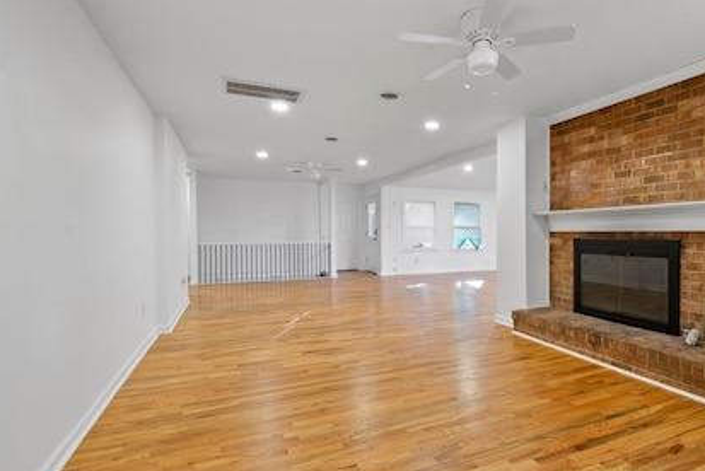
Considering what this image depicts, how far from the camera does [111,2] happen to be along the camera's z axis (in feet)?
8.11

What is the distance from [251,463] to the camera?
2156 millimetres

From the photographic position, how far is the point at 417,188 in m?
10.2

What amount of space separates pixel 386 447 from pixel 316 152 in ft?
17.2

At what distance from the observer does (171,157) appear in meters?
5.22

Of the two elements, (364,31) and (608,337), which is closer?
(364,31)

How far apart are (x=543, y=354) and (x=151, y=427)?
306cm

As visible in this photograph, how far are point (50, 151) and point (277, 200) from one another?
849 centimetres

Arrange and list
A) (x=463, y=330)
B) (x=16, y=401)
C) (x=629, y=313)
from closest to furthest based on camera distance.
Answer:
1. (x=16, y=401)
2. (x=629, y=313)
3. (x=463, y=330)

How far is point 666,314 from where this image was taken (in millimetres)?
3043

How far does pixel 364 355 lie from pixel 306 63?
2.55m

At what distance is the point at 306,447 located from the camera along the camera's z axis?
2250 mm

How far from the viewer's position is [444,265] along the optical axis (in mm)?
10576

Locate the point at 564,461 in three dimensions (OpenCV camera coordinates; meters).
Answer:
(1.08, 1.13, 1.89)

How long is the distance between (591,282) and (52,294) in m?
4.22

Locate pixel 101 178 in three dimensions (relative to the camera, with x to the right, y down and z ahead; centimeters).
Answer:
(-156, -38, 291)

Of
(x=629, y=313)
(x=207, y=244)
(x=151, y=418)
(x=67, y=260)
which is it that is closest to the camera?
(x=67, y=260)

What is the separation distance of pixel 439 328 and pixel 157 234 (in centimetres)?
326

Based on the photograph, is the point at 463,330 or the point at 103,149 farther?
the point at 463,330

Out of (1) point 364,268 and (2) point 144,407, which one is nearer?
(2) point 144,407

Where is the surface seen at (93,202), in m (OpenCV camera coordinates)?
(-1.51, -0.21, 2.73)

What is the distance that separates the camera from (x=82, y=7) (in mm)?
2544

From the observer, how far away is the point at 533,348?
367cm
